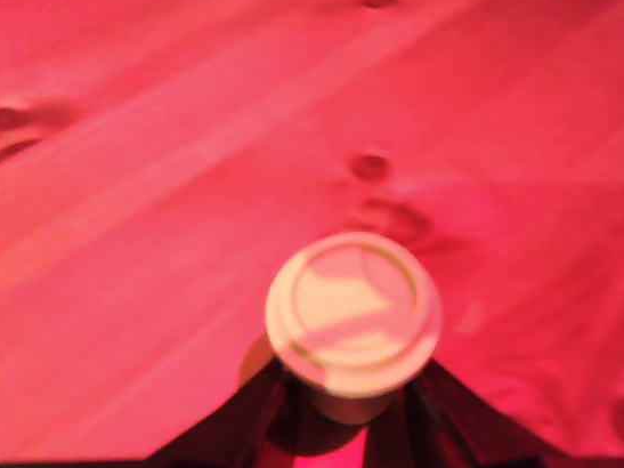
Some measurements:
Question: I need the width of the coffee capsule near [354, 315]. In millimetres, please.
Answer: It measures about 34 millimetres.

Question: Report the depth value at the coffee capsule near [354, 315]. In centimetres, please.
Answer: I'd say 10 centimetres.

